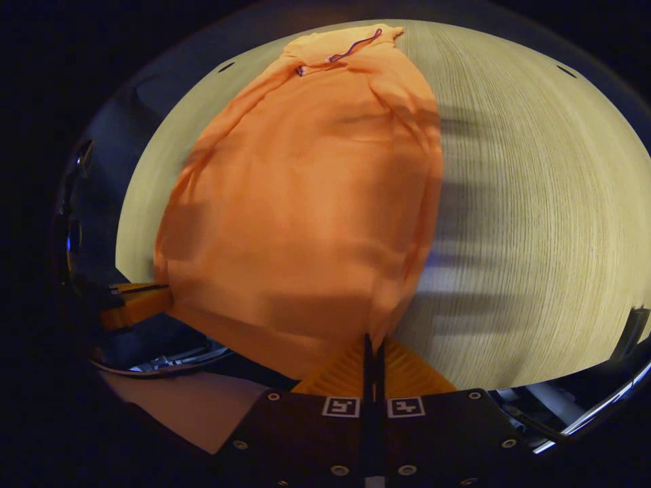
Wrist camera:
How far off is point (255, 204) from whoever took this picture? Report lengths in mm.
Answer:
About 158 millimetres
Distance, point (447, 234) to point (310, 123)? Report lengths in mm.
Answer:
About 144 millimetres
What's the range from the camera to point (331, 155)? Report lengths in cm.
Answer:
About 14.4 centimetres
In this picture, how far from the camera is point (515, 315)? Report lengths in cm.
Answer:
About 9.4 centimetres
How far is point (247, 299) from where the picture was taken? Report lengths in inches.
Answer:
About 6.0 inches
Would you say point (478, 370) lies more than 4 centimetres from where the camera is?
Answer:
Yes
